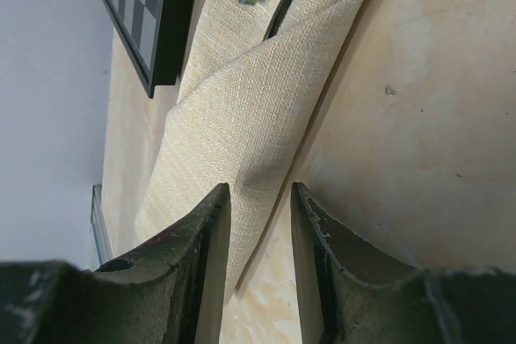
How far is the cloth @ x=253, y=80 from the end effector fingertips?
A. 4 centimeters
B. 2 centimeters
A. 4 centimeters

